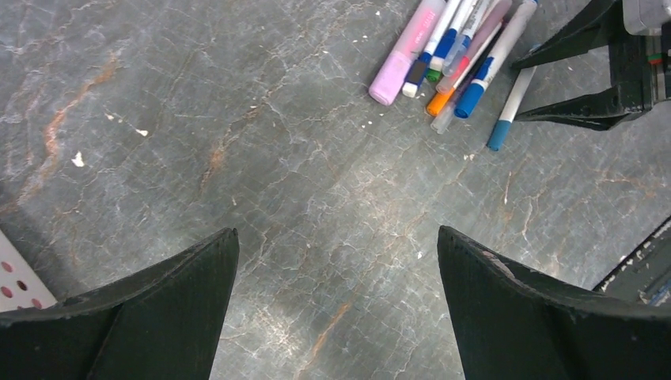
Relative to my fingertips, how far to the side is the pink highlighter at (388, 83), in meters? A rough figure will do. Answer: 0.04 meters right
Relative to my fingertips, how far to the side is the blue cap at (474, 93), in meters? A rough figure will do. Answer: 0.13 meters right
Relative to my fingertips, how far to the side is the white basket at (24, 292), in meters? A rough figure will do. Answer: 0.20 meters left
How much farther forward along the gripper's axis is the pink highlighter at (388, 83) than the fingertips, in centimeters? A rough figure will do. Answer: 18 centimeters
